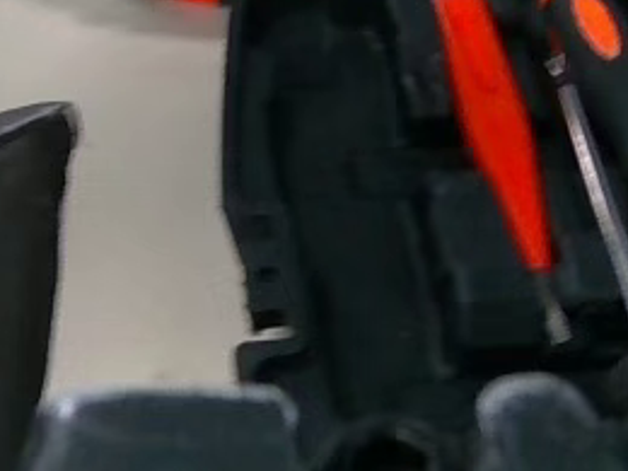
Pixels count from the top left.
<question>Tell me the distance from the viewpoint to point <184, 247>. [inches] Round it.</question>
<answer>10 in</answer>
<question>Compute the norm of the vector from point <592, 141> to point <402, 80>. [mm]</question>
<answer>57 mm</answer>
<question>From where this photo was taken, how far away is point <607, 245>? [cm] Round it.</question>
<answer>25 cm</answer>
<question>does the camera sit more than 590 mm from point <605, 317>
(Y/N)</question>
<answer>N</answer>
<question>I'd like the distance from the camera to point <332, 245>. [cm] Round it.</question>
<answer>25 cm</answer>
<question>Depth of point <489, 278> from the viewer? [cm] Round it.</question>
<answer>24 cm</answer>
